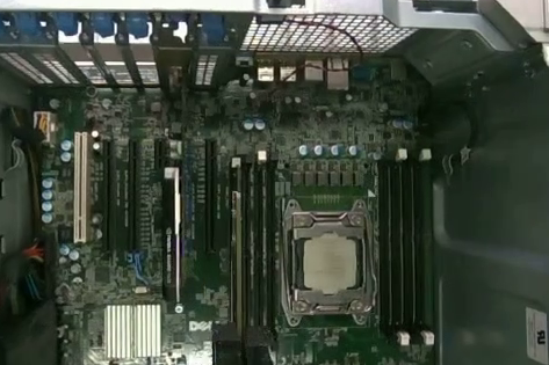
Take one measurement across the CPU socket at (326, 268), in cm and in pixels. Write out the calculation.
Physical size ≈ 8.3 cm
Opposite edges: (325, 212), (328, 314)
Size in pixels = √((328 - 325)² + (314 - 212)²) = 102 px
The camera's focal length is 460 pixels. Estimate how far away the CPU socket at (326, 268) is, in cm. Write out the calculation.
Depth = focal length · physical size / size in pixels = 460 · 8.3 / 102 = 37.4 cm
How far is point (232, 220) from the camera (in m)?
0.373
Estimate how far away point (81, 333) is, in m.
0.364
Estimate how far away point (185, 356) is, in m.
0.367
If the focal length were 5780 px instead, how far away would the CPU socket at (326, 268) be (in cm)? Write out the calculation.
Depth = focal length · physical size / size in pixels = 5780 · 8.3 / 102 = 470.3 cm
